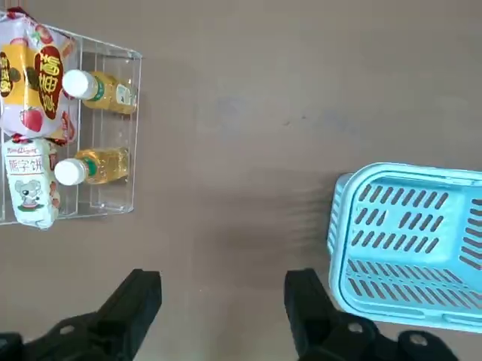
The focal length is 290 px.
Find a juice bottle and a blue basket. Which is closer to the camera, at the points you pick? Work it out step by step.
Juice bottle: at (102, 165), depth ≈ 49.5 cm
Blue basket: at (405, 229), depth ≈ 58.8 cm
Depths: 49.5 < 58.8
Closer to the camera: juice bottle
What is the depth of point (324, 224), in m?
0.596
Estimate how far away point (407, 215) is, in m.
0.584
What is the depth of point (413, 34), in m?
0.536
